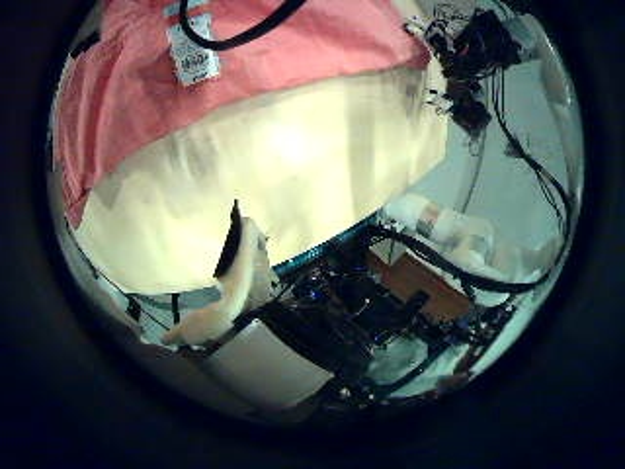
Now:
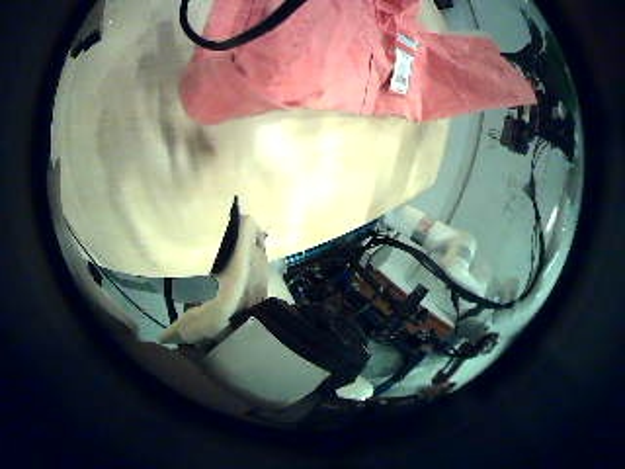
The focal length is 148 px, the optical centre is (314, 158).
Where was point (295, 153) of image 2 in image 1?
[220, 182]
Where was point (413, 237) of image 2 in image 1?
[418, 229]
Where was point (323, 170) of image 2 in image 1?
[260, 190]
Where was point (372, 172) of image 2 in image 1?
[335, 174]
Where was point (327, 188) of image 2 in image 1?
[274, 205]
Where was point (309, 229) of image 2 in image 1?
[274, 245]
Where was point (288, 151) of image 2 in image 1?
[211, 183]
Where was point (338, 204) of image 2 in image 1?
[299, 216]
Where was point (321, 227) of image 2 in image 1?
[288, 241]
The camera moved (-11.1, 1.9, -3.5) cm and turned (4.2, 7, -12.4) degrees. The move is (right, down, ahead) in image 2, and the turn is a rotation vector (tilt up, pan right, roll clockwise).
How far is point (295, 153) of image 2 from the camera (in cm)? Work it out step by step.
Same point in image 1: (220, 182)
Lens distortion: too large to triangulate
Depth by eye: about 17.2 cm
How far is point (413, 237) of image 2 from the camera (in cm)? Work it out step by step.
Same point in image 1: (418, 229)
Lens distortion: too large to triangulate
Depth by eye: about 35.7 cm
